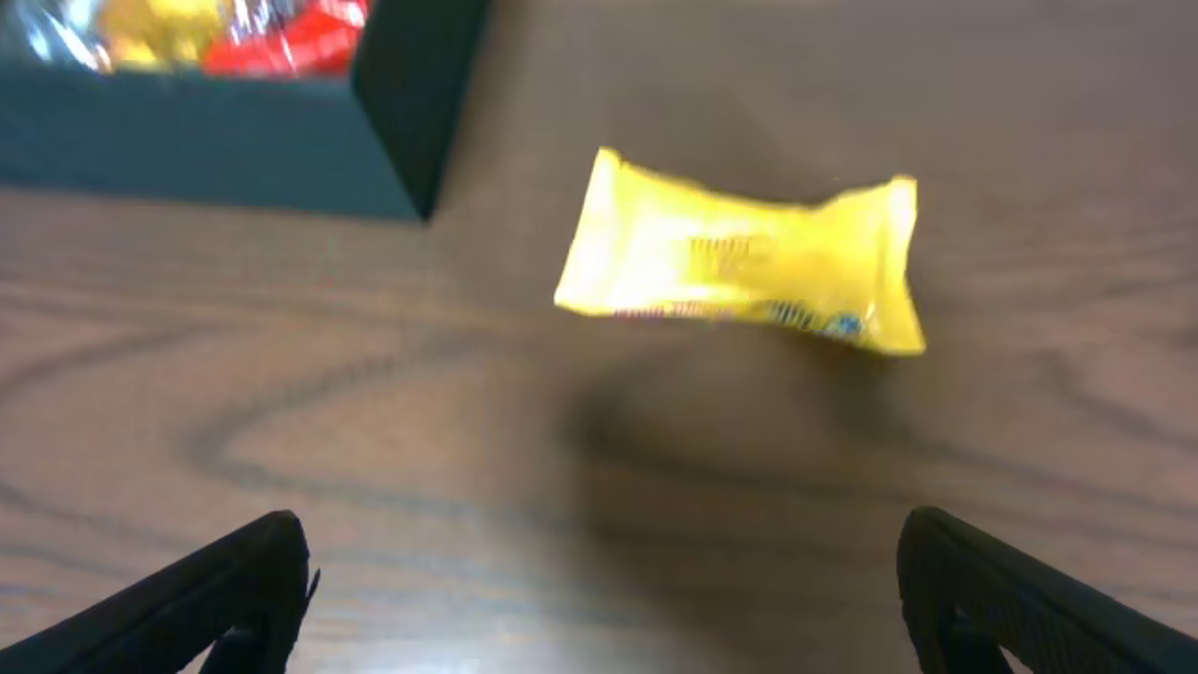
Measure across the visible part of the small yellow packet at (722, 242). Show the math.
True size ≈ 11.9 cm
Edge pixels: (581, 224), (904, 266)
Size in the image = sqrt((904 - 581)^2 + (266 - 224)^2) = 326 px
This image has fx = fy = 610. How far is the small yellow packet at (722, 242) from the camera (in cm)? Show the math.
Depth = focal length * true size / size in the image = 610 * 11.9 / 326 = 22.3 cm
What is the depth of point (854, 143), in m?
0.260
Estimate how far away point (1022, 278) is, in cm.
23.4
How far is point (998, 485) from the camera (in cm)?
20.6
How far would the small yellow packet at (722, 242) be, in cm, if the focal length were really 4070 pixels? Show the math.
Depth = focal length * true size / size in the image = 4070 * 11.9 / 326 = 148.6 cm
